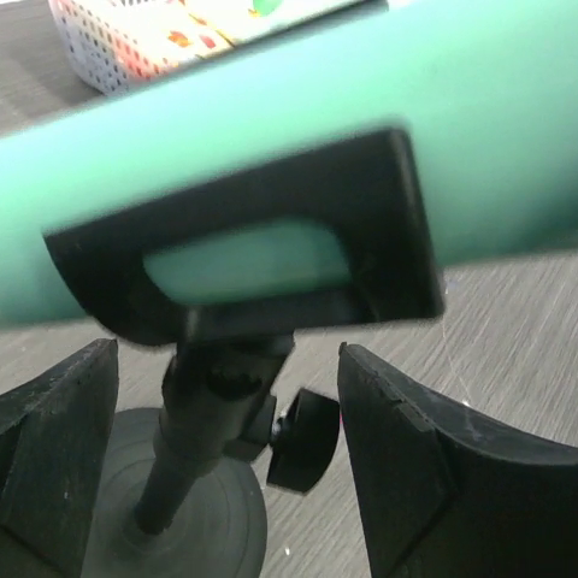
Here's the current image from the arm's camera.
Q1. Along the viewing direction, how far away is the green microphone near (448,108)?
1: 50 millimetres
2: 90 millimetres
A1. 1

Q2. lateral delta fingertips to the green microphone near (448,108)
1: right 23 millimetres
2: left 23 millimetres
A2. 1

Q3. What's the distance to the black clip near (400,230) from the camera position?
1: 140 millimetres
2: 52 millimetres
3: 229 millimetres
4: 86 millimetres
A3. 2

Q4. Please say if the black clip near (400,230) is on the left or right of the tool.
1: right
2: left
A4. 1

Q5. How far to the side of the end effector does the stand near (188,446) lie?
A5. left 9 millimetres

